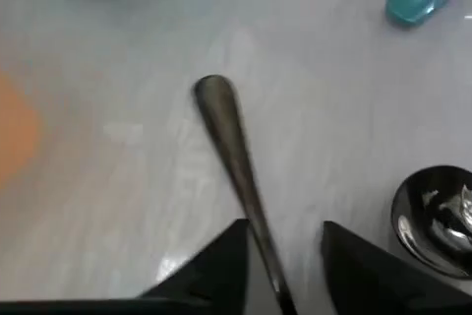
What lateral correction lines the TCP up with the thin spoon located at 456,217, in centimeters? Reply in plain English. Taken left-right from the claw, the thin spoon located at 456,217 is located 4.4 centimeters right.
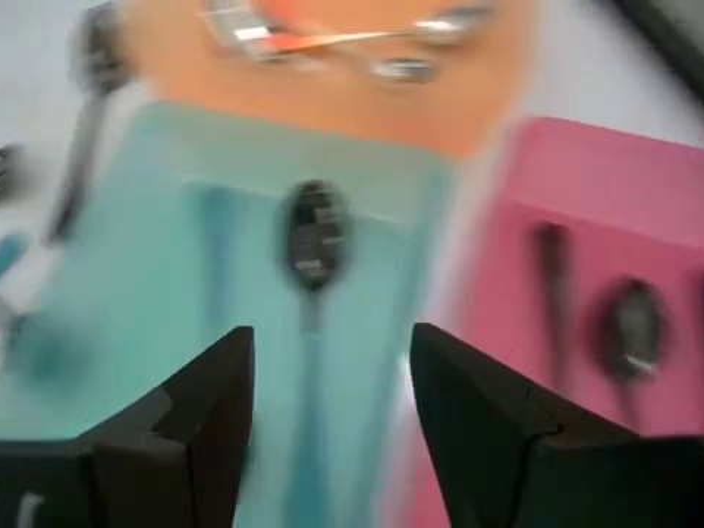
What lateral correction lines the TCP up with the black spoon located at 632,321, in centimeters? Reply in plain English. Taken left-right from the claw, the black spoon located at 632,321 is located 17.9 centimeters right.
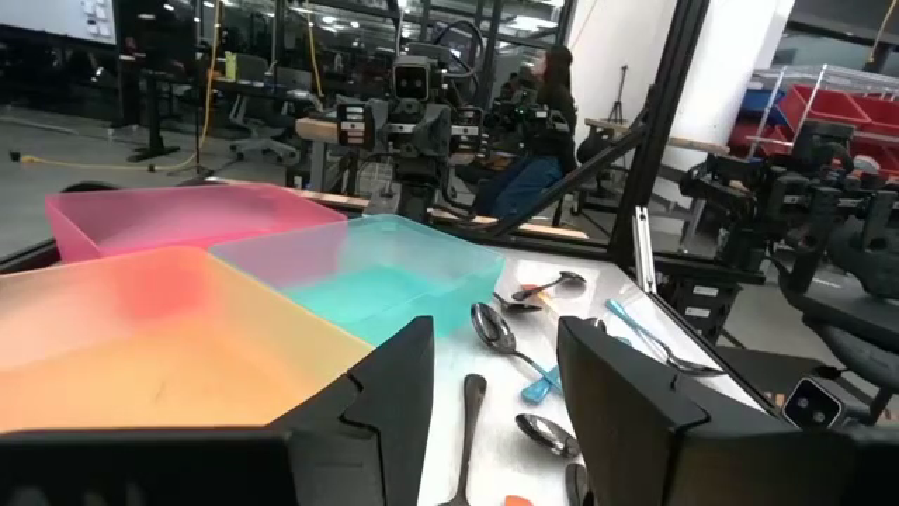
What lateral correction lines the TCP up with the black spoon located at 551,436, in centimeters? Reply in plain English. Taken left-right from the claw, the black spoon located at 551,436 is located 5.8 centimeters right.
